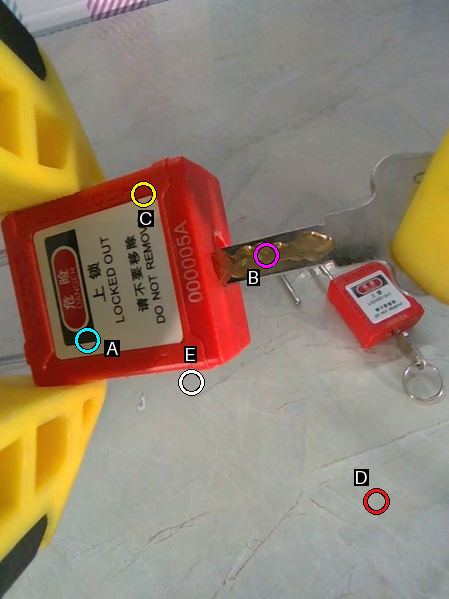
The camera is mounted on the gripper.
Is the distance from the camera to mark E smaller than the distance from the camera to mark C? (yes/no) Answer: No.
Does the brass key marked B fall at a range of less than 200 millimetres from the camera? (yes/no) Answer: Yes.
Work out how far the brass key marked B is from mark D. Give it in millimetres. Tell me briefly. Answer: The distance separating the brass key marked B and mark D is roughly 182 millimetres.
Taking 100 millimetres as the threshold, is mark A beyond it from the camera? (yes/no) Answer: No.
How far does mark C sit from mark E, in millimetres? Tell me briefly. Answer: The segment joining mark E and mark C has a length of 181 millimetres.
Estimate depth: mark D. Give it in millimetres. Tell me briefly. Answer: Mark D appears at a camera distance of 188 millimetres.
